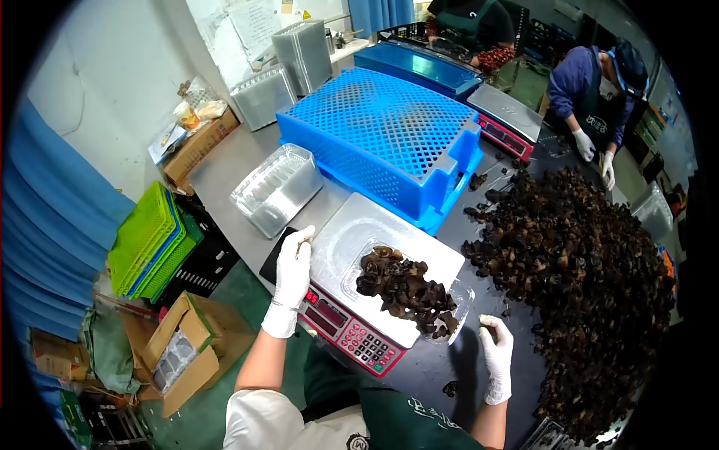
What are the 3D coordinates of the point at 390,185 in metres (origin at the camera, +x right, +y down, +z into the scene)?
(0.092, -0.101, 0.531)

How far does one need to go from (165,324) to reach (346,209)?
3.309ft

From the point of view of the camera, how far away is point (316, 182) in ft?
2.03

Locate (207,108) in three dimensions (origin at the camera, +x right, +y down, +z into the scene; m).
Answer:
(-0.644, -0.536, 0.783)

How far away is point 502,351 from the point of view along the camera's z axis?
28.4cm

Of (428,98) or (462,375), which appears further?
(428,98)

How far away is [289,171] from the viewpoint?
1.958 feet

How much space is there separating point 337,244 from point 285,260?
0.485ft

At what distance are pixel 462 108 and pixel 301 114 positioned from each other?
0.47 meters

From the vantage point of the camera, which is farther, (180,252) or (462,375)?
(180,252)

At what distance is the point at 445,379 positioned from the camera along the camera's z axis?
0.41 m

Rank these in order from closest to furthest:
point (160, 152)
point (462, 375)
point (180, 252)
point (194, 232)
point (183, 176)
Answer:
point (462, 375) → point (160, 152) → point (183, 176) → point (180, 252) → point (194, 232)

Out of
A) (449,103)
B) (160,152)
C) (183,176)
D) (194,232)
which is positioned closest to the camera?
(449,103)

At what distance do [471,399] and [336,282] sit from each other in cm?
44.0

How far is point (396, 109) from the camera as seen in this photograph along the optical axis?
55.7 cm

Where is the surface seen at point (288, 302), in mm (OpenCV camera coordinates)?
(-98, 116, 339)

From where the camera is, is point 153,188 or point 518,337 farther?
point 153,188

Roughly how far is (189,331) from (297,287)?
2.934ft

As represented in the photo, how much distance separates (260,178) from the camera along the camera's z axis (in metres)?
0.60

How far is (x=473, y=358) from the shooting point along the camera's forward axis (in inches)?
16.51

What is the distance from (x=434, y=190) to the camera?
1.633ft

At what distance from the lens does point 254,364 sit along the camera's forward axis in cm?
30.8

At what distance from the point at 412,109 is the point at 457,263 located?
41.3 cm
